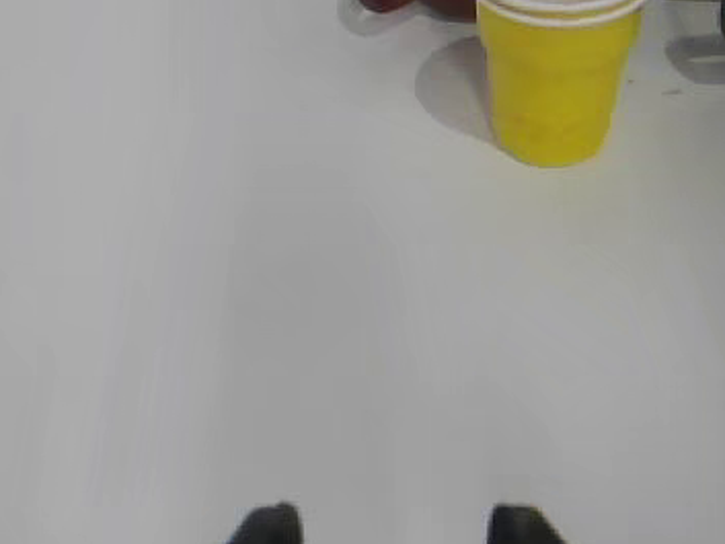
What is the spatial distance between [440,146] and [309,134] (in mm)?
59

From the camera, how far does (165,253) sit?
1.327 feet

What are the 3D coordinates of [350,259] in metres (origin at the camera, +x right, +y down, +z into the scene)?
(-0.005, -0.005, 0.393)

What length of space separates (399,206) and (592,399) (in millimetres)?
119

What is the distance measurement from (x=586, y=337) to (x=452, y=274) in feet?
0.19

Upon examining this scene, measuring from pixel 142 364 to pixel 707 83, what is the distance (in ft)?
0.89

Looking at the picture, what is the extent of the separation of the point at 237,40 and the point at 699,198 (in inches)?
9.33

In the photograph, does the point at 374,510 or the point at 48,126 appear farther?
the point at 48,126

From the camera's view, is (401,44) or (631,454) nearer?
(631,454)

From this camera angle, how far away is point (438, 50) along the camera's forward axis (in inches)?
19.01

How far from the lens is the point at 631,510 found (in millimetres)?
307

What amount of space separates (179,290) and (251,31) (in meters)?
0.17

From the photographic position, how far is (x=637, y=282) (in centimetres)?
37.0

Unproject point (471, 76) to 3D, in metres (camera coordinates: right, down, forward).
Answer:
(0.050, -0.089, 0.467)

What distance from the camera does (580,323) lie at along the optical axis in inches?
14.15

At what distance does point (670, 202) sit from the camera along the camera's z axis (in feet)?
1.30

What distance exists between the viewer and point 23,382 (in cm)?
36.6

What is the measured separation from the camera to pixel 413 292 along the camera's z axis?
37.8 cm

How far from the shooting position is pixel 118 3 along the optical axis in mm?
538

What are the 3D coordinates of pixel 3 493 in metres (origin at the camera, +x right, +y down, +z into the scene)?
(-0.119, 0.073, 0.334)
